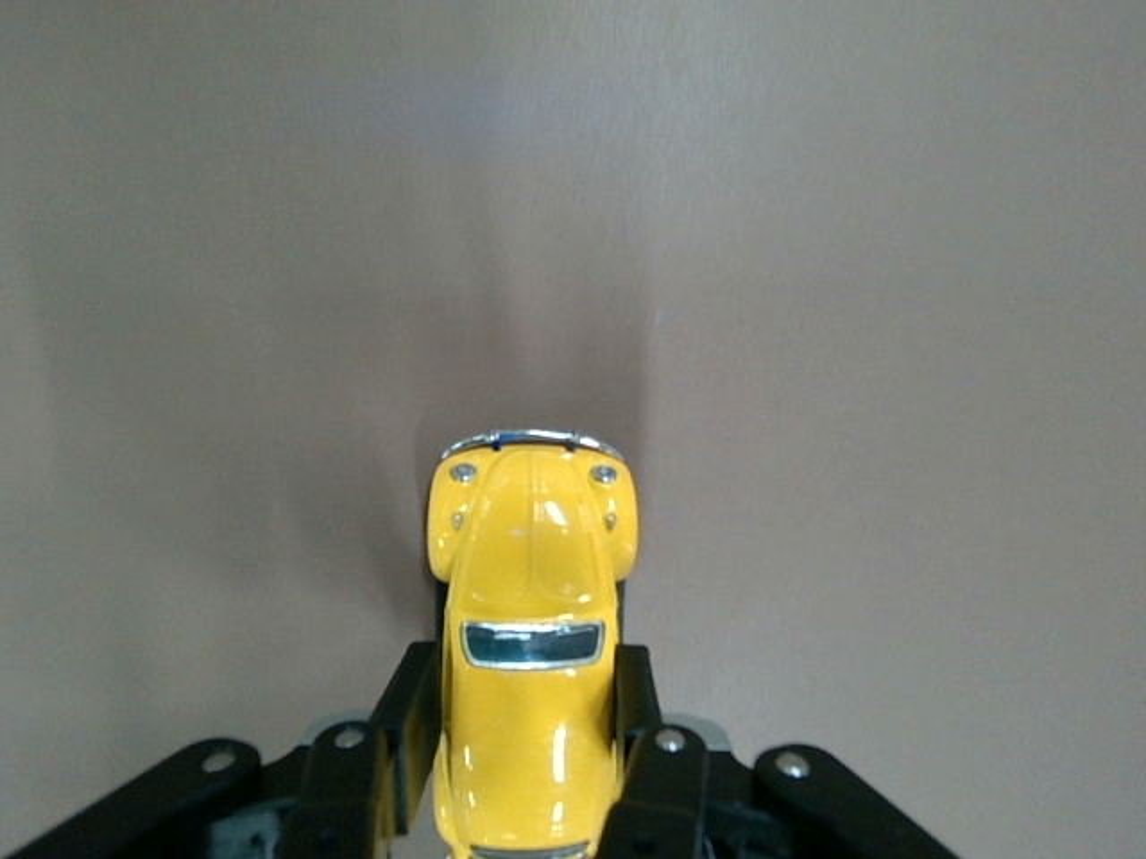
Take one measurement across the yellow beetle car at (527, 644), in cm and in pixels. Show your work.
Real span ~ 3.6 cm
Edge pixels: (443, 644), (615, 644)
Span in pixels = 615 - 443 = 172 px
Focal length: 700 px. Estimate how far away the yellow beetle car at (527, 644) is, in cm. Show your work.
Distance from the camera = focal length * real span / span in pixels = 700 * 3.6 / 172 = 14.7 cm
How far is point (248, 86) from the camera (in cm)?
15.2
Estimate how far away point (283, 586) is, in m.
0.17
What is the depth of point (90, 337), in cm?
15.6
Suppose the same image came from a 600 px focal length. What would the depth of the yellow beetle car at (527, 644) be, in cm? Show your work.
Distance from the camera = focal length * real span / span in pixels = 600 * 3.6 / 172 = 12.6 cm
